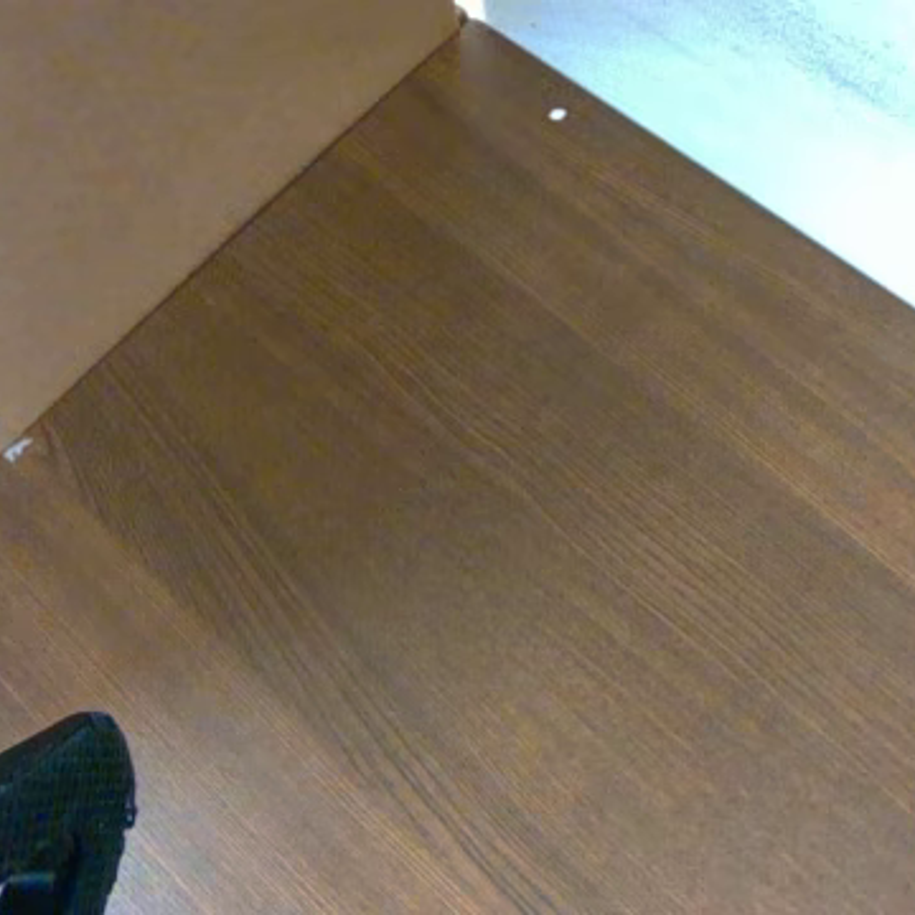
In the pointing direction, the distance still to close between the jaws and the brown cardboard sheet at (1, 156) is 345 mm.
Relative to the gripper, the brown cardboard sheet at (1, 156) is on the left.
For pointing at the brown cardboard sheet at (1, 156), the required shift in the wrist image is up.
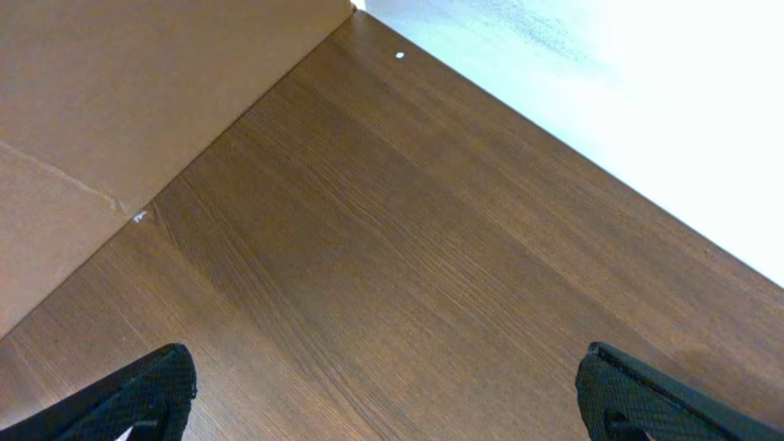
In the pointing direction, the distance still to close between the jaws and the brown cardboard sheet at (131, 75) is 345 mm.
Relative to the gripper, the brown cardboard sheet is on the left.
For pointing at the brown cardboard sheet, the required shift in the wrist image is up.
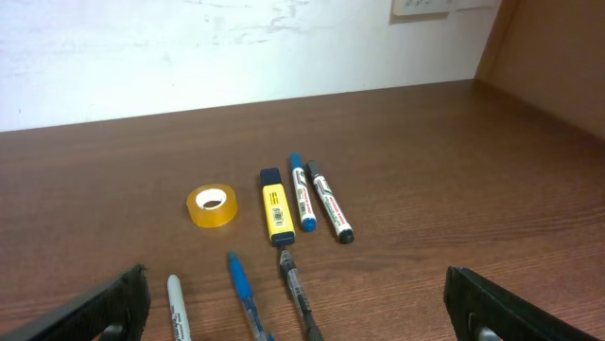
In the pointing direction, the distance still to close between the jaws and the yellow tape roll is 233 mm.
Relative to the gripper, the yellow tape roll is on the left.
